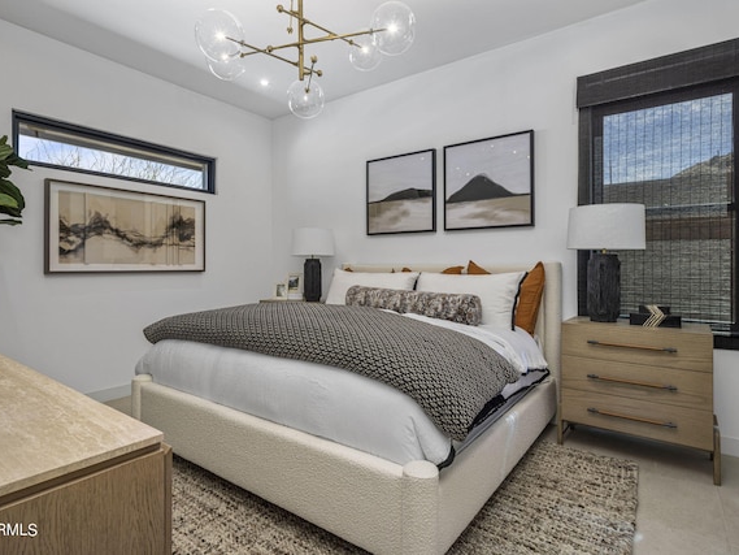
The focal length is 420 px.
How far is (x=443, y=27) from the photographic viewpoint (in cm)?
288

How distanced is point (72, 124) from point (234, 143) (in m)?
1.45

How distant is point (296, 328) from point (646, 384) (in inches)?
71.8

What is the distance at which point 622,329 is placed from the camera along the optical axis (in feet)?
7.57

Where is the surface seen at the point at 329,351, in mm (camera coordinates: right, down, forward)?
(-156, 284, 1616)

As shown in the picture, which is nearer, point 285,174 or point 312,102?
point 312,102

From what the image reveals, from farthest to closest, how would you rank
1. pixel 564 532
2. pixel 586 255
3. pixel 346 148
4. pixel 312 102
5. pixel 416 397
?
pixel 346 148 → pixel 586 255 → pixel 312 102 → pixel 564 532 → pixel 416 397

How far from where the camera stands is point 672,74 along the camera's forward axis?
255 cm

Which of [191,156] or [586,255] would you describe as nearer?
[586,255]

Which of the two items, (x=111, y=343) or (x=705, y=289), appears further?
(x=111, y=343)

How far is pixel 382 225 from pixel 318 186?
2.96 feet

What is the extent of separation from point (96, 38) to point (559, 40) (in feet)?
10.6

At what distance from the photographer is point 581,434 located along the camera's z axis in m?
2.67

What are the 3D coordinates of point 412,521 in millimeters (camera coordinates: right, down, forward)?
(129, 741, 1285)

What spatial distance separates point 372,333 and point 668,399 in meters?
1.62

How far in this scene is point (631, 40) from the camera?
8.83ft

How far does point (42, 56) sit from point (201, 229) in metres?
1.66

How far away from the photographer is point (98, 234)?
10.5 ft

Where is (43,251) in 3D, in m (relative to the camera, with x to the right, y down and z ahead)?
(-2.31, -0.18, 2.93)

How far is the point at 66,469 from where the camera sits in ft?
2.21

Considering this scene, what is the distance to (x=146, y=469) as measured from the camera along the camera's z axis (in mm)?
771

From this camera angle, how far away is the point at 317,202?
4258mm

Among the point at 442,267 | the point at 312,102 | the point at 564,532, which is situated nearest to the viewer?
the point at 564,532
